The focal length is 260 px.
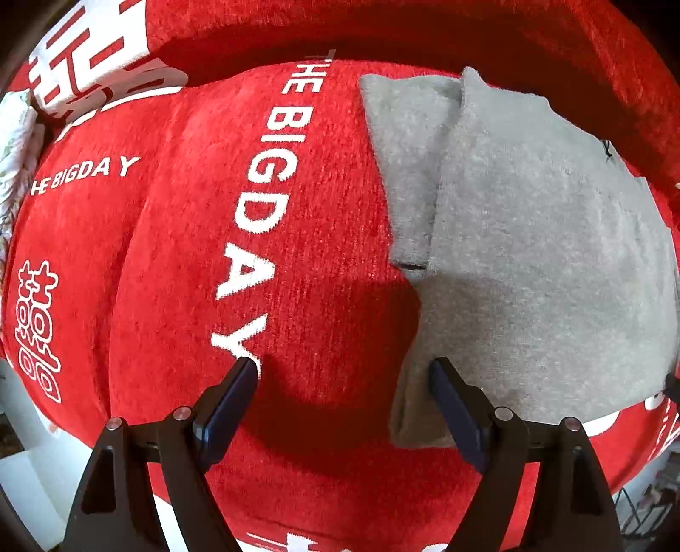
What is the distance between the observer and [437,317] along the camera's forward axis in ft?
0.39

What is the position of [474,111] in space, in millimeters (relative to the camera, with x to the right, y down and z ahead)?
(102, -134, 146)

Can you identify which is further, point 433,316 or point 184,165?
point 184,165

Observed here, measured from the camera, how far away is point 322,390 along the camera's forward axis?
130 millimetres

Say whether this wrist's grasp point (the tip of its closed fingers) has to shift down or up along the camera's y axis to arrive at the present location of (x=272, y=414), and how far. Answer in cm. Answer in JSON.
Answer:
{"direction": "down", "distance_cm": 3.6}

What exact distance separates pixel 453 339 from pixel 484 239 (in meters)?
0.06

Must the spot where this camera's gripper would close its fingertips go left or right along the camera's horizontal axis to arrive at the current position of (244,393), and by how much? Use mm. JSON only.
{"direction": "left", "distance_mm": 40}

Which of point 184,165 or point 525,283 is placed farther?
point 184,165

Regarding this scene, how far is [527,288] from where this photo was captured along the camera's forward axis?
0.11 metres

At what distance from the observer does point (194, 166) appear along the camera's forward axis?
172 mm

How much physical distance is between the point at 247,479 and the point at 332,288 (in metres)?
0.14

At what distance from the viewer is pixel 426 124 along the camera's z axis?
148 millimetres

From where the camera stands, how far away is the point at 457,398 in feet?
0.27

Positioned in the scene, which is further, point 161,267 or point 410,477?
point 161,267

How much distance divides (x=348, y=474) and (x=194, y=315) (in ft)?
0.44

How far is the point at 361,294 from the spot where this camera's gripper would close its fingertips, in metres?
0.03

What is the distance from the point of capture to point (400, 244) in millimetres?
132

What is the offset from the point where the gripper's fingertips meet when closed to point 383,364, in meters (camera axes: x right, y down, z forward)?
(0.022, 0.005, -0.001)

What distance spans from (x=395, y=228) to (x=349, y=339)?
0.208 ft

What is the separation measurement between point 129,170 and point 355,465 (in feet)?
1.05

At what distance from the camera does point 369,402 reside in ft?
0.42

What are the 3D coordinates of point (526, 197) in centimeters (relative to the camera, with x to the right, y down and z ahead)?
(11.4, -5.5, 12.3)

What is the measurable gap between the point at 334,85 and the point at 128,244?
0.757ft

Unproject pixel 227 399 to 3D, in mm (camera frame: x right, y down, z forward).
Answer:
(-41, 41, 82)

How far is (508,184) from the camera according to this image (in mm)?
126
